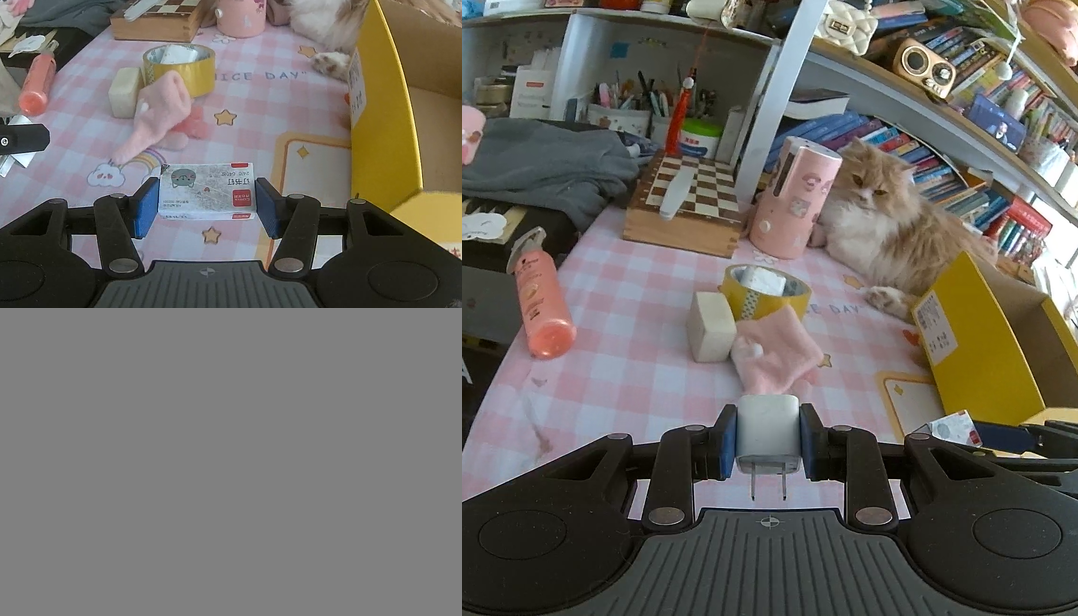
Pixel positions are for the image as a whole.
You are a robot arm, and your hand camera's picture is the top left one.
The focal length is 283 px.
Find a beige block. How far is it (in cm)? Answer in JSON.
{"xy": [124, 97], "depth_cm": 31.4}
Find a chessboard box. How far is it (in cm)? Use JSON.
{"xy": [166, 12], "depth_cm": 44.4}
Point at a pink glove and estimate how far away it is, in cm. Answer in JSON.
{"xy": [158, 113], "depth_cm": 28.6}
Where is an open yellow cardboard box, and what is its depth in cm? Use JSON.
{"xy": [441, 107], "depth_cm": 28.2}
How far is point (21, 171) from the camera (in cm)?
28.2
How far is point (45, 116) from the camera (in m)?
0.349
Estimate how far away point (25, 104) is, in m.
0.331
